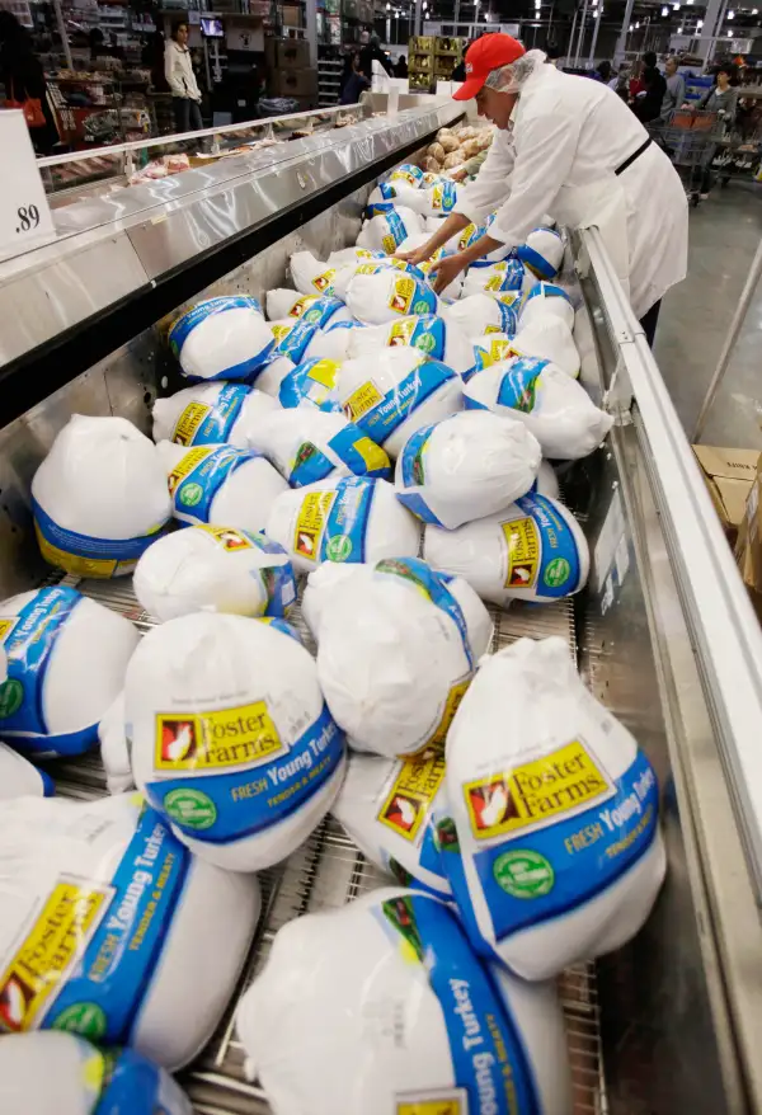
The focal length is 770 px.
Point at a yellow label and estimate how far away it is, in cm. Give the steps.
Pixel: (536, 791)
Edge pixels: (469, 815), (601, 770)
Size in the image = √((601 - 469)² + (815 - 770)²) = 139 px
True size ≈ 15.3 cm
Distance = focal length × true size / size in the image = 770 × 15.3 / 139 = 84.8 cm
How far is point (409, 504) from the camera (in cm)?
138.3
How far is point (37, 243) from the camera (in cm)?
132.7
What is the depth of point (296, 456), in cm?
149.1
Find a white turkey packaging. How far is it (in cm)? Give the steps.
Pixel: (549, 817)
Edge pixels: (523, 639), (567, 967)
Size in the image = √((567 - 523)² + (967 - 639)²) = 331 px
True size ≈ 36.3 cm
Distance = focal length × true size / size in the image = 770 × 36.3 / 331 = 84.4 cm
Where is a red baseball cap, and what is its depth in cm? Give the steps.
Pixel: (487, 61)
Edge pixels: (452, 97), (511, 37)
Size in the image = √((511 - 452)² + (97 - 37)²) = 84 px
True size ≈ 23.3 cm
Distance = focal length × true size / size in the image = 770 × 23.3 / 84 = 213.6 cm
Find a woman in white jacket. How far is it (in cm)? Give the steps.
Pixel: (568, 174)
Edge pixels: (466, 80), (682, 278)
Size in the image = √((682 - 466)² + (278 - 80)²) = 293 px
True size ≈ 88.6 cm
Distance = focal length × true size / size in the image = 770 × 88.6 / 293 = 232.8 cm
